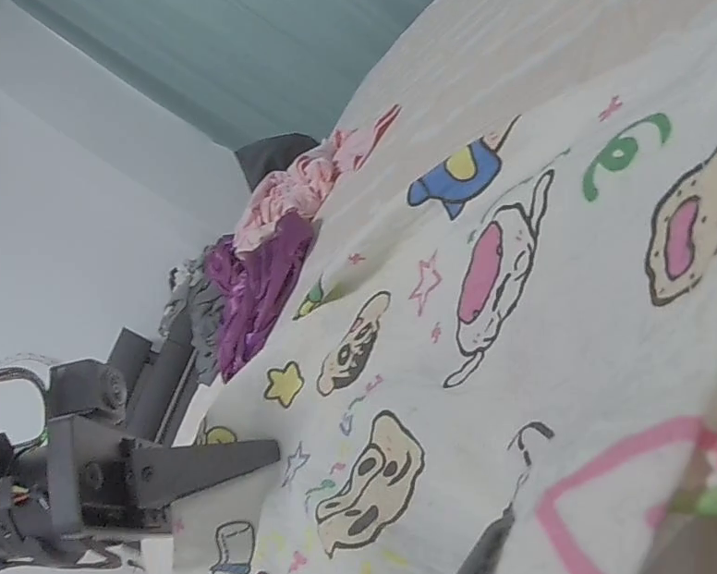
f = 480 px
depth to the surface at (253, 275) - 62.2cm
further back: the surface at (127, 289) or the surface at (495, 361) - the surface at (127, 289)
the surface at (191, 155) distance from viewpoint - 263.6cm
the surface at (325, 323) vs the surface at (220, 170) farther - the surface at (220, 170)
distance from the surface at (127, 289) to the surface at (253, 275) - 221.2cm
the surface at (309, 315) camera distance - 23.9cm
